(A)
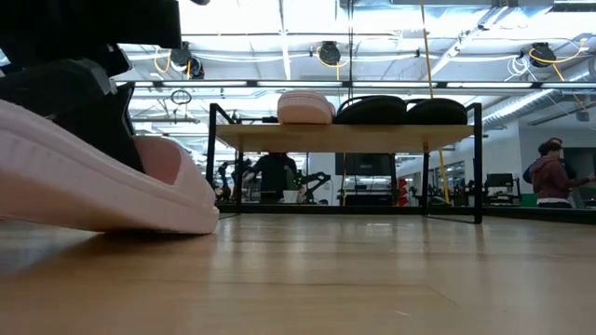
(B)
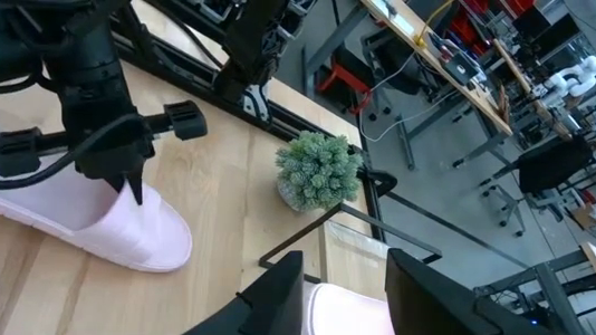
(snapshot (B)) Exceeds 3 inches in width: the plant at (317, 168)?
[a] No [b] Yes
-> b
